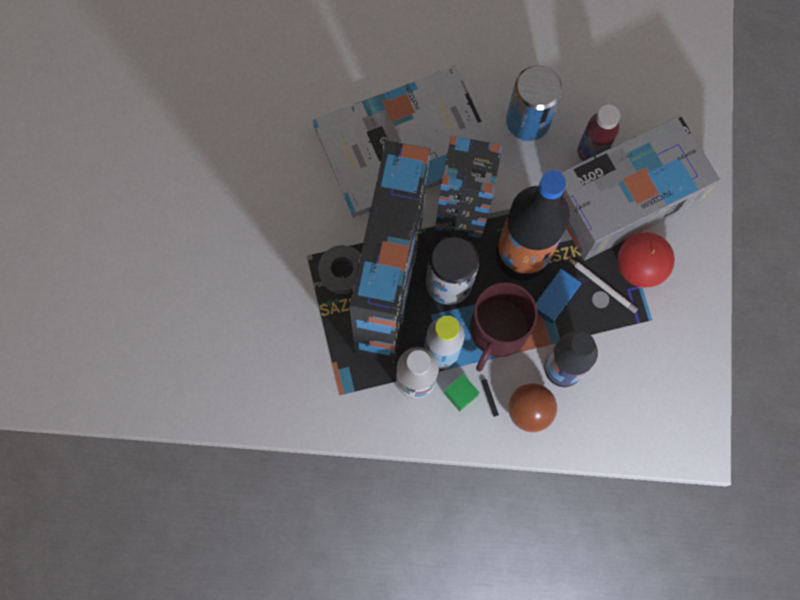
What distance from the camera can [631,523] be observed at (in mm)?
2234

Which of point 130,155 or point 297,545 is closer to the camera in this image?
point 130,155

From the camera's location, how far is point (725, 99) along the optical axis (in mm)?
1679

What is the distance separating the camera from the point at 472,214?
4.984 feet

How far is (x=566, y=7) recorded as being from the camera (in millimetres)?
1712

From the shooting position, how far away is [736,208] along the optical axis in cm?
239.8

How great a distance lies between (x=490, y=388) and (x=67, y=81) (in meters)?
0.767

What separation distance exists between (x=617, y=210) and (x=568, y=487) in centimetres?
86.7

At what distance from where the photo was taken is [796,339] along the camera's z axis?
7.646ft

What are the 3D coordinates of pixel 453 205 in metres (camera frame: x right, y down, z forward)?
(0.071, -0.125, 1.499)

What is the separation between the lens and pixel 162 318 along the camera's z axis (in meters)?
1.585

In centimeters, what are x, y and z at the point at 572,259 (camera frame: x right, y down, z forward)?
(24.5, -5.8, 160.9)

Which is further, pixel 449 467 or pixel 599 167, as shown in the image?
pixel 449 467

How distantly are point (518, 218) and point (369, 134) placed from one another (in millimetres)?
323

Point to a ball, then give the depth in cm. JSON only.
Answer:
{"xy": [532, 407], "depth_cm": 149.6}

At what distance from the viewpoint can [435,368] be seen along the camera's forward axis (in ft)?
4.827

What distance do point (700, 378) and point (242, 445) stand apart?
2.102ft

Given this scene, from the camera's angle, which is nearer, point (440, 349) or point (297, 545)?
point (440, 349)
